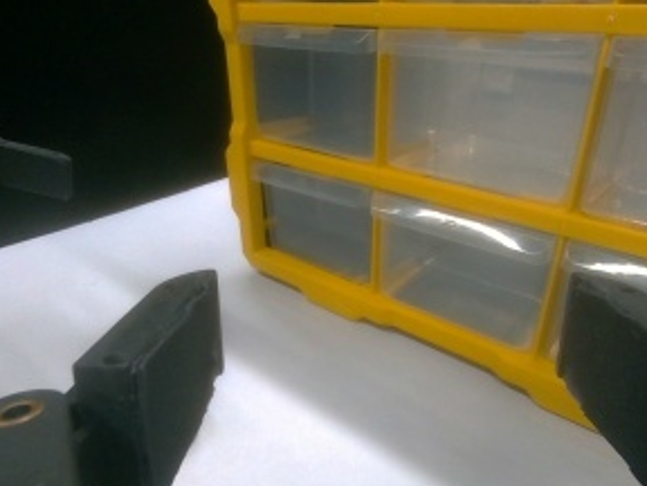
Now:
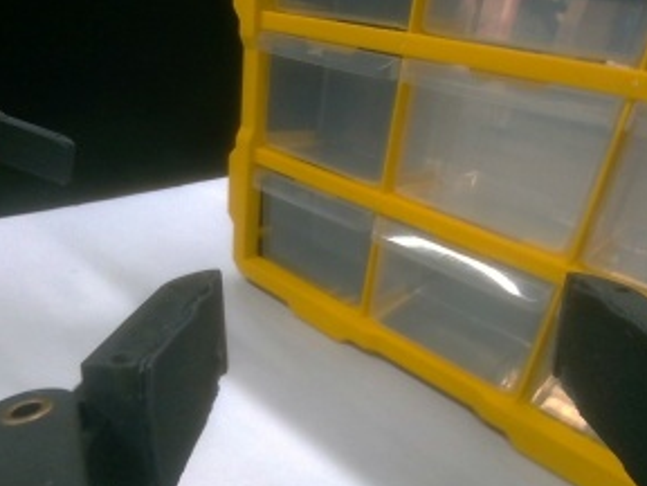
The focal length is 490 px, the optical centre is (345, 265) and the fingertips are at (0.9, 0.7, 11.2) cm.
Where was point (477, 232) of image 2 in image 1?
[474, 193]
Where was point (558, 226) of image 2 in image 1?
[554, 176]
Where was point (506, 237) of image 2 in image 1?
[503, 194]
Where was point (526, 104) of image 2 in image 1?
[507, 57]
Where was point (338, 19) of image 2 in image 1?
[310, 0]
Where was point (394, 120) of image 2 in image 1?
[378, 92]
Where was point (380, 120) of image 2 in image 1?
[366, 95]
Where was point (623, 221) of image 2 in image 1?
[623, 164]
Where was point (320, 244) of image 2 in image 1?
[324, 227]
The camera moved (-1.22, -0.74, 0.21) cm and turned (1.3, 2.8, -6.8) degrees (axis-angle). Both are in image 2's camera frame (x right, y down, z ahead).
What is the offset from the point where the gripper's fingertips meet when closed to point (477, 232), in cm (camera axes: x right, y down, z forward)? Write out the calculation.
Match in image 1: (474, 193)
Lens distortion: small
With the camera's turn undone = (474, 193) rotated by (-1.3, -2.8, 6.8) degrees = (455, 219)
Shift in x = 455 - 477 = -22 px
Pixels from centre = 455 - 345 = 110 px
Depth = (focal length · move right - pixels from centre · move ahead) / shift = (490 · (-1.22) - 110 · 0.21) / (-22) = (-597.8 - 23.1) / (-22) = -620.9 / (-22) = 28.2 cm
Right of the camera = (x - centre x) · depth / focal length = (477 - 345) · 28.2 / 490 = 7.6 cm
Down from the camera = (y - centre y) · depth / focal length = (232 - 265) · 28.2 / 490 = -1.9 cm
From the fingertips = (right, down, depth) - fingertips = (7.6, -1.9, 28.2) - (0.9, 0.7, 11.2) = (6.7, -2.6, 17.0) cm
Between the fingers? no
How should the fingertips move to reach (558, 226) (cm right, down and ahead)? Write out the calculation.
Match in image 1: (554, 176)
Lens distortion: small
With the camera's turn undone = (554, 176) rotated by (-1.3, -2.8, 6.8) degrees = (534, 212)
Shift in x = 534 - 558 = -24 px
Pixels from centre = 534 - 345 = 189 px
Depth = (focal length · move right - pixels from centre · move ahead) / shift = (490 · (-1.22) - 189 · 0.21) / (-24) = (-597.8 - 39.69) / (-24) = -637.49 / (-24) = 26.6 cm
Right of the camera = (x - centre x) · depth / focal length = (558 - 345) · 26.6 / 490 = 11.6 cm
Down from the camera = (y - centre y) · depth / focal length = (226 - 265) · 26.6 / 490 = -2.1 cm
From the fingertips = (right, down, depth) - fingertips = (11.6, -2.1, 26.6) - (0.9, 0.7, 11.2) = (10.7, -2.8, 15.4) cm
Between the fingers? no
